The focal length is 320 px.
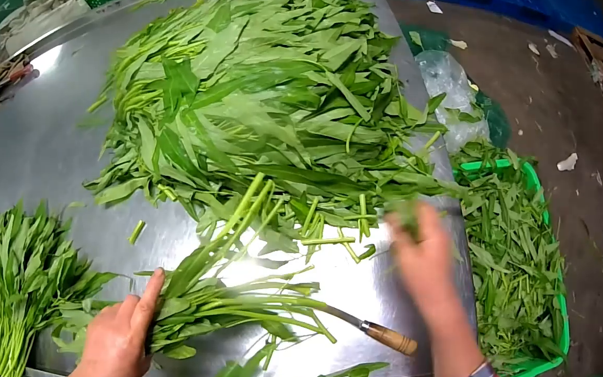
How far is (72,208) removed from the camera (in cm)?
56.8

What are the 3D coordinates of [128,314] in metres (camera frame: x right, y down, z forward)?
(-0.173, 0.122, 0.270)

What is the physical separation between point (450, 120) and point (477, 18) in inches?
65.90

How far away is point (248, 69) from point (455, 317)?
44.2 centimetres

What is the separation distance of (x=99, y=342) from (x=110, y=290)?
308 millimetres

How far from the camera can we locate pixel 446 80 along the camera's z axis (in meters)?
0.971

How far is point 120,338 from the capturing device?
25.0 centimetres

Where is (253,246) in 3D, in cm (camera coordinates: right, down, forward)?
(-7.5, 9.0, 49.6)

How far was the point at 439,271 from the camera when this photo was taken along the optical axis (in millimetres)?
306

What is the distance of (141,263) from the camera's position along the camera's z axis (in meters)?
0.507

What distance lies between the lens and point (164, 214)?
1.779 ft

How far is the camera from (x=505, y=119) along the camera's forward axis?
1.005m

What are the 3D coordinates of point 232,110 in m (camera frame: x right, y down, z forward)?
(-0.099, -0.118, 0.463)

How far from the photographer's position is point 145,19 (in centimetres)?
76.9

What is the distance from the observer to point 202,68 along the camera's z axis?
0.481 meters
